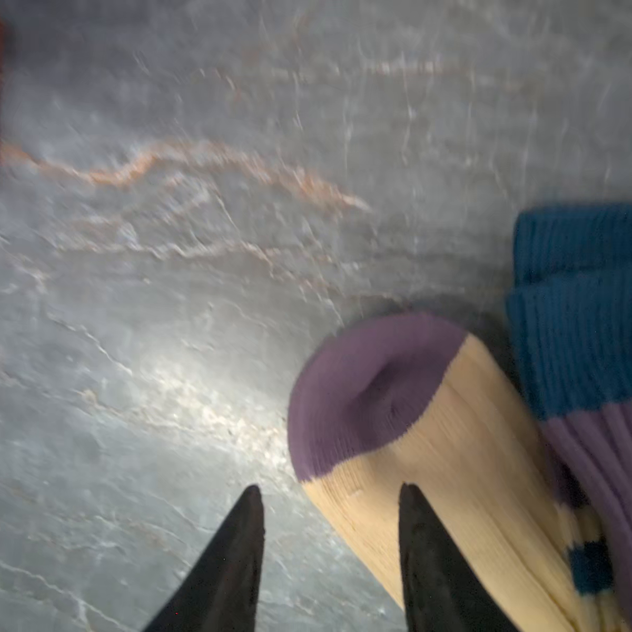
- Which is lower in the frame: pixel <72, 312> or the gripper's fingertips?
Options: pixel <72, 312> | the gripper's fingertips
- the gripper's fingertips
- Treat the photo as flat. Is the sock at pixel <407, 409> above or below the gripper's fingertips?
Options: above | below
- above
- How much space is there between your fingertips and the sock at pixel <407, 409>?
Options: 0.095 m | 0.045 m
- 0.045 m
